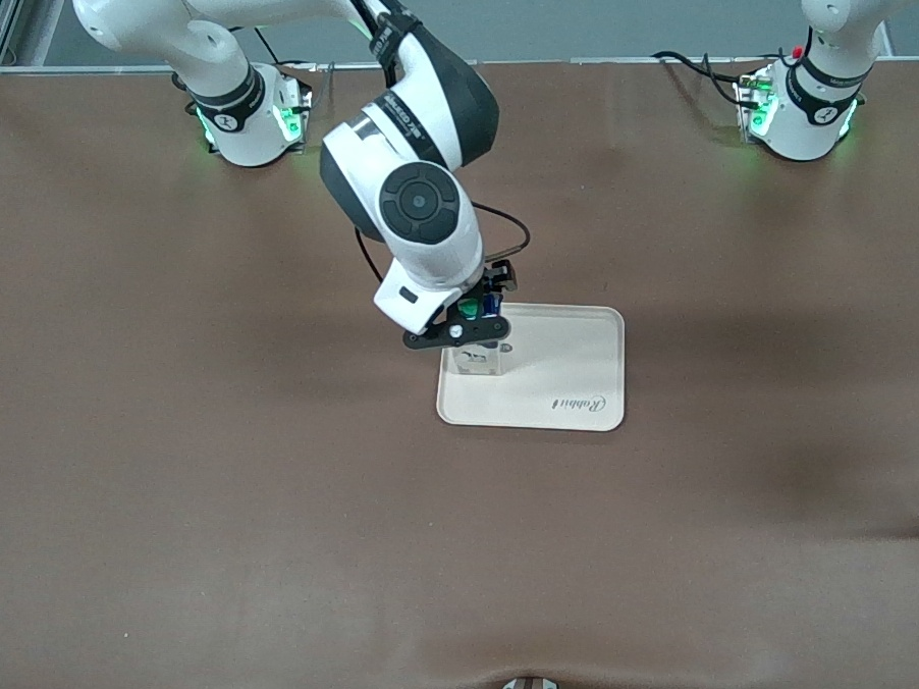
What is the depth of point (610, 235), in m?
1.217
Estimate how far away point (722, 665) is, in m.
0.963
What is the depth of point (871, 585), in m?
0.999
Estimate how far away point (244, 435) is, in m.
1.101
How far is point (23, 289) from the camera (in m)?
1.199
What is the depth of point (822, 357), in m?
1.129
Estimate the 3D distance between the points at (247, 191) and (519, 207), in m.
0.519
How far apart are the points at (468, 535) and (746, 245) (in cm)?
70.4
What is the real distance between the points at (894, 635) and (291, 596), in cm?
89.1
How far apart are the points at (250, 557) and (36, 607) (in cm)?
32.0
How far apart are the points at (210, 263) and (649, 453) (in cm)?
84.7
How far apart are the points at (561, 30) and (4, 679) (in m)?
2.390
